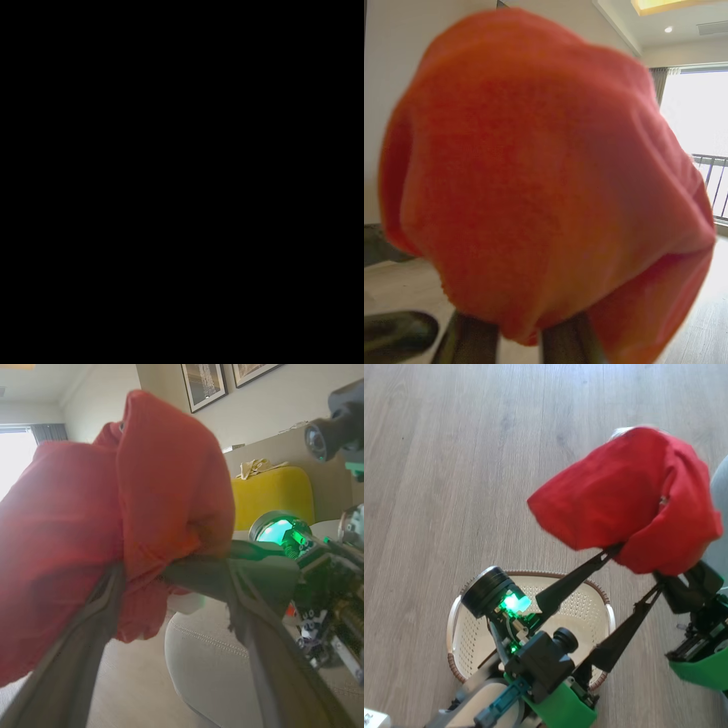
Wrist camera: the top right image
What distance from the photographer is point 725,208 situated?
289.6 centimetres

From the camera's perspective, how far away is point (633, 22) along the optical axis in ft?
8.741

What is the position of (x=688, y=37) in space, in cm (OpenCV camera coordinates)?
(153.6, -156.2, 279.5)

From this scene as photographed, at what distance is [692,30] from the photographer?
2665 millimetres

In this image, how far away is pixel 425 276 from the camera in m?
1.112

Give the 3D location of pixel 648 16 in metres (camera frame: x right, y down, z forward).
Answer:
(1.020, -1.646, 2.542)

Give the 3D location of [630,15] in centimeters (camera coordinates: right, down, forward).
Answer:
(84.8, -167.2, 255.6)

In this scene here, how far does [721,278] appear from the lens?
165.7 centimetres

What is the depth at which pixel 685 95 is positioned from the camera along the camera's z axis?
3.054 metres

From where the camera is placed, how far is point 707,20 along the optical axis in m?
2.489

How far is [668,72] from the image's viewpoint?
3023mm

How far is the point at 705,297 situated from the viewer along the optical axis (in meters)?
1.370
